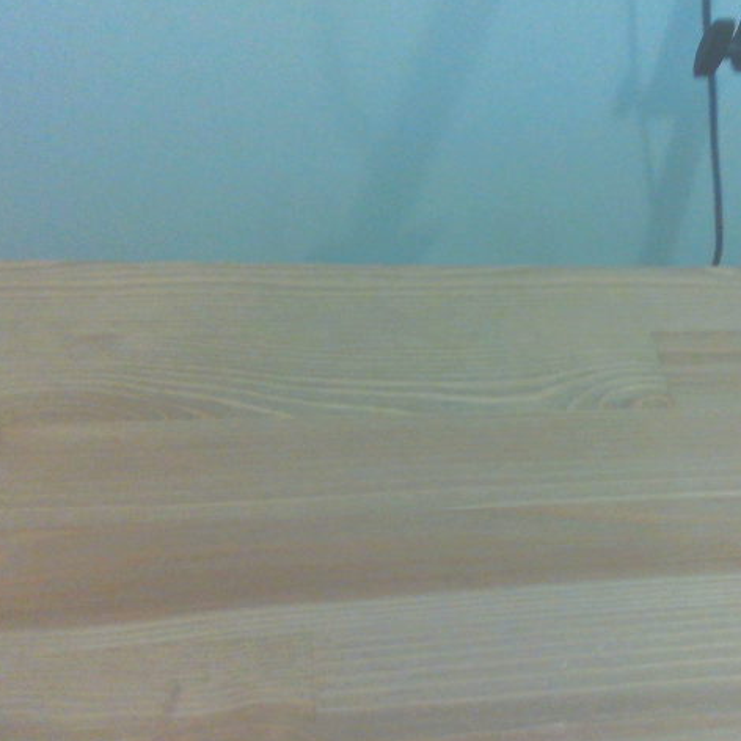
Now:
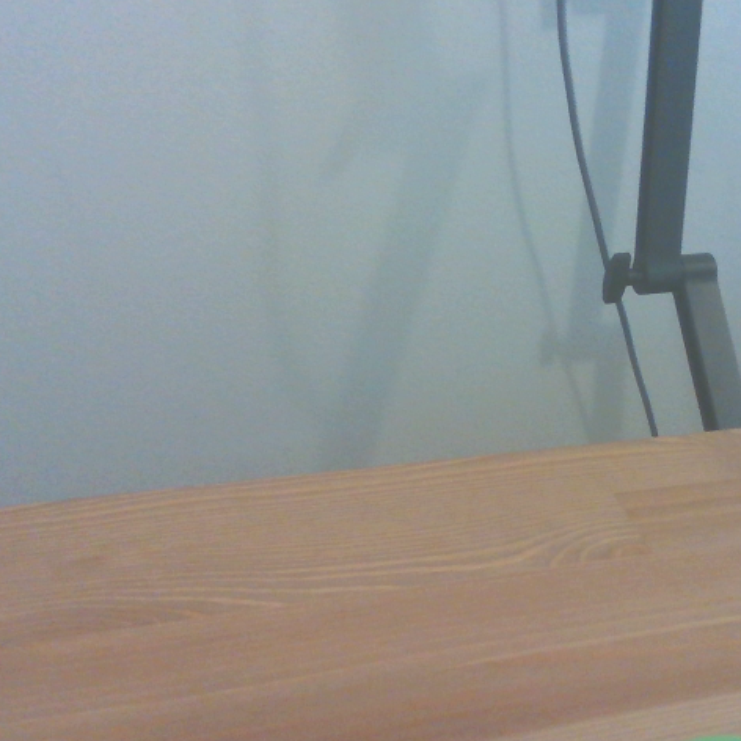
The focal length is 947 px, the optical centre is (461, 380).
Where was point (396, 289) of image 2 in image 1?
[465, 11]
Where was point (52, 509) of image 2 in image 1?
[67, 271]
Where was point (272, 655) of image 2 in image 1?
[274, 471]
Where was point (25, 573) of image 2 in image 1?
[37, 344]
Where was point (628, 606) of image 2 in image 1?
[637, 466]
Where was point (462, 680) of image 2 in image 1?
[456, 524]
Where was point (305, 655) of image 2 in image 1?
[307, 475]
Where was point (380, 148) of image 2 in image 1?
out of view
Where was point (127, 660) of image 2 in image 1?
[133, 456]
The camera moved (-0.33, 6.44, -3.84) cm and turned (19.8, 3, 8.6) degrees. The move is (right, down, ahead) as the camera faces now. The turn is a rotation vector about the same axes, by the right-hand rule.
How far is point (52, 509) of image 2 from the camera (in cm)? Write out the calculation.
In image 1: (67, 271)
Lens distortion: small
Without the rotation = (67, 271) rotated by (-19.8, -3, -8.6) degrees = (6, 672)
Shift in y = 672 - 509 = 163 px
Pixels from centre = 672 - 380 = 292 px
Depth = (focal length * move down - pixels from centre * move ahead) / shift = (947 * 6.44 - 292 * (-3.84)) / 163 = (6098.68 - (-1121.28)) / 163 = 7219.96 / 163 = 44.3 cm
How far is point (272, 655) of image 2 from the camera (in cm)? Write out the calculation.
In image 1: (274, 471)
Lens distortion: small
Without the rotation = (274, 471) rotated by (-19.8, -3, -8.6) degrees = (243, 866)
Shift in y = 866 - 655 = 211 px
Pixels from centre = 866 - 380 = 486 px
Depth = (focal length * move down - pixels from centre * move ahead) / shift = (947 * 6.44 - 486 * (-3.84)) / 211 = (6098.68 - (-1866.24)) / 211 = 7964.92 / 211 = 37.7 cm
